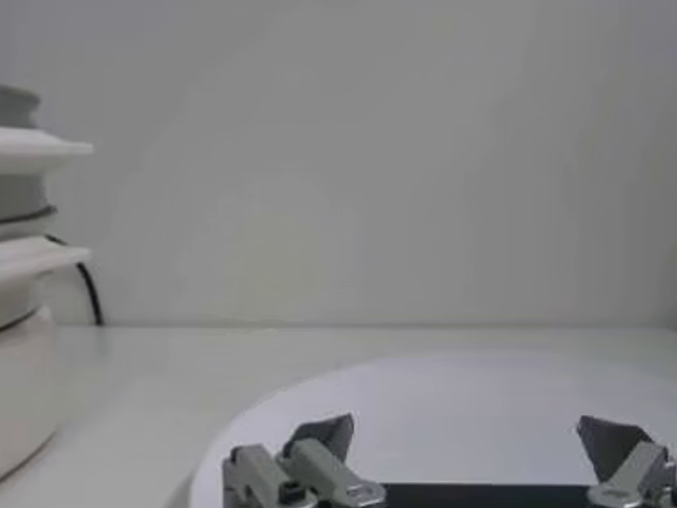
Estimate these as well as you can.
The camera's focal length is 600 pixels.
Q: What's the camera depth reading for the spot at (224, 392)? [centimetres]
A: Approximately 49.2 centimeters
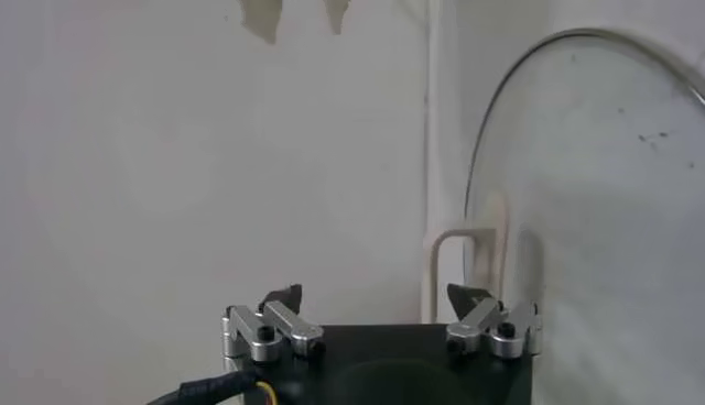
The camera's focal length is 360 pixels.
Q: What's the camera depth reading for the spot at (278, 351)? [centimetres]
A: Approximately 15.3 centimeters
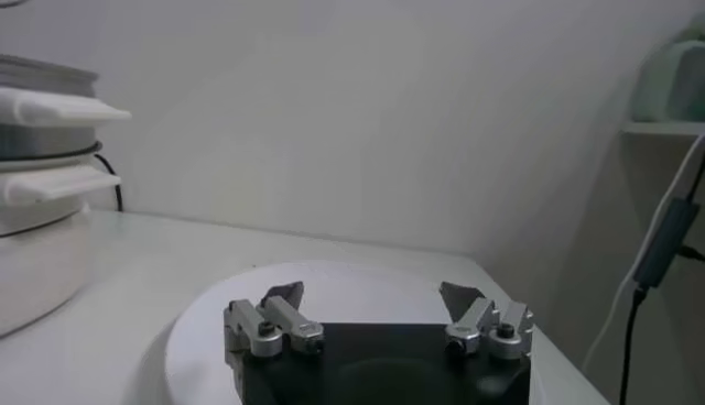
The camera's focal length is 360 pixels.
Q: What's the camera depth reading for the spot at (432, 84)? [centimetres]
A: Approximately 58.9 centimeters
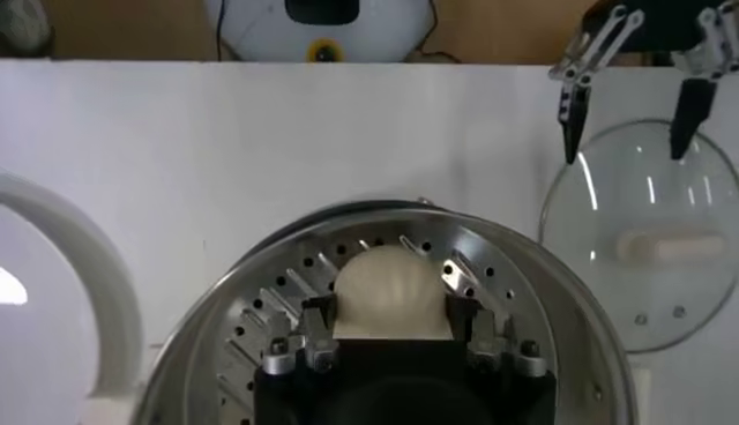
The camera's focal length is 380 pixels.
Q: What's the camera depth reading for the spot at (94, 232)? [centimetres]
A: Approximately 37.8 centimeters
